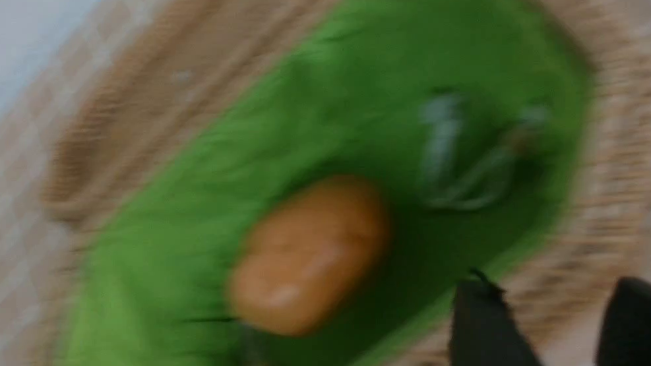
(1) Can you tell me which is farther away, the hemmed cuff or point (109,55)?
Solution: hemmed cuff not found
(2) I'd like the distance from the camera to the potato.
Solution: around 26.9 cm
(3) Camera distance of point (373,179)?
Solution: around 29.7 cm
